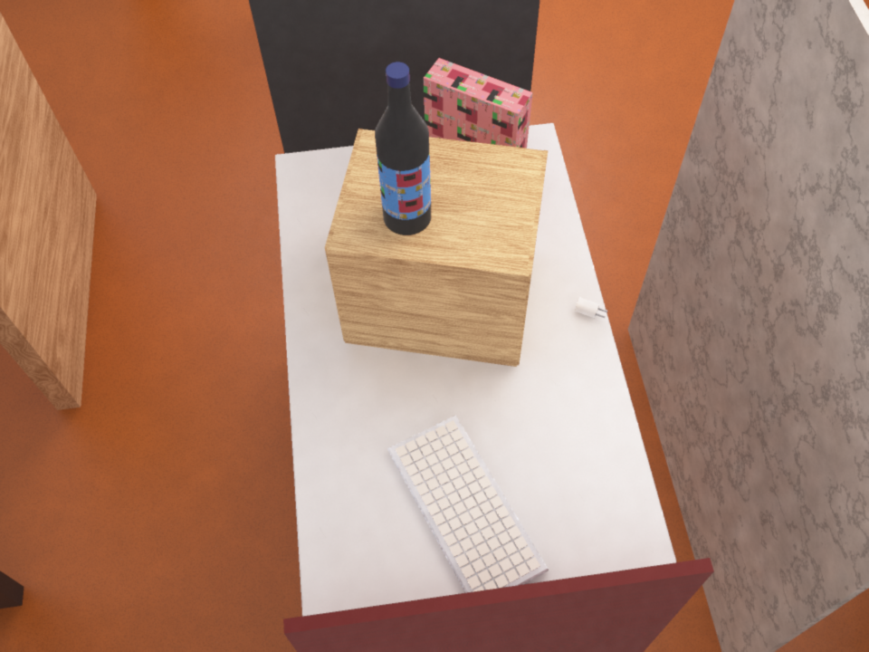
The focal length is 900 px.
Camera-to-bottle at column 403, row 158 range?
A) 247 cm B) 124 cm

B)

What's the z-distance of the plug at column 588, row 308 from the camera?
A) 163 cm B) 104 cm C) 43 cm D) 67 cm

A)

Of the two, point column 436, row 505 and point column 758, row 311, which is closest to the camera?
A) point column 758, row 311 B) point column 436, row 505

B)

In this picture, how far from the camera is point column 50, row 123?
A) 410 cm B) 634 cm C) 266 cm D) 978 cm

C)

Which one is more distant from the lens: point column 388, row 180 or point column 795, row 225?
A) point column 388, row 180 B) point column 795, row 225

B)

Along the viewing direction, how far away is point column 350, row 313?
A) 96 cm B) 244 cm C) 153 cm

C)

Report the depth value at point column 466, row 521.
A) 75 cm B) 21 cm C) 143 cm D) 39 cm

C)

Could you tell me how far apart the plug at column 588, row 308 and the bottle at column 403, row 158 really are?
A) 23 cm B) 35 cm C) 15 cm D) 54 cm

D)

